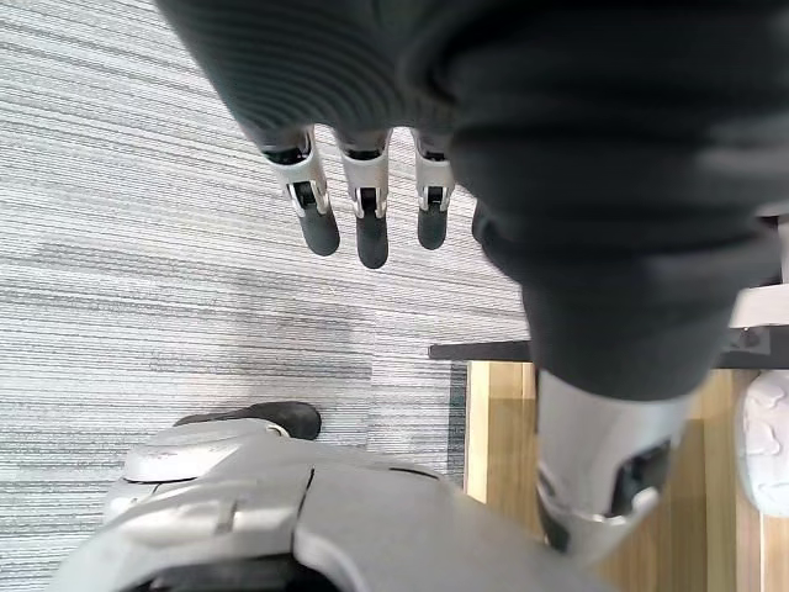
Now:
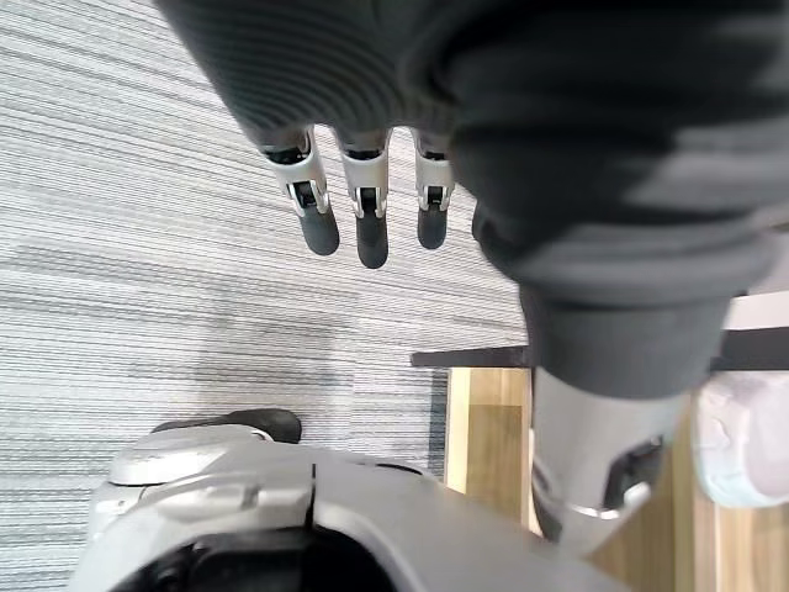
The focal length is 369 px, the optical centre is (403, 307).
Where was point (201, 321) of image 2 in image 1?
[219, 315]
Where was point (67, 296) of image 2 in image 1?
[88, 292]
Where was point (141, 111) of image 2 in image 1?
[152, 104]
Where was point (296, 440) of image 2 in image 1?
[314, 434]
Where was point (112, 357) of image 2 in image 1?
[134, 351]
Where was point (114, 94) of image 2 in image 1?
[125, 88]
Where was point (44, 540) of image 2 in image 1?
[74, 530]
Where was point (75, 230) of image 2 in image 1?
[94, 226]
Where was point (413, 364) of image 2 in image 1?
[431, 356]
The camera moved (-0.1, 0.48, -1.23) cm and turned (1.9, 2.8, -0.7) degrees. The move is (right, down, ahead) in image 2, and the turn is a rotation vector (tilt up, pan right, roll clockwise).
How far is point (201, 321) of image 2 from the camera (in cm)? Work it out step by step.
In image 1: (219, 315)
Lens distortion: small
With the camera's turn undone = (219, 315) rotated by (-1.9, -2.8, 0.7) degrees = (196, 325)
Disparity in x = 196 - 201 = -5 px, too small to triangulate
Estimated depth ~ 49.1 cm
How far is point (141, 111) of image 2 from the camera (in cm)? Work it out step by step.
In image 1: (152, 104)
Lens distortion: small
With the camera's turn undone = (152, 104) rotated by (-1.9, -2.8, 0.7) degrees = (132, 110)
Disparity in x = 132 - 141 = -9 px, too small to triangulate
Estimated depth ~ 48.7 cm
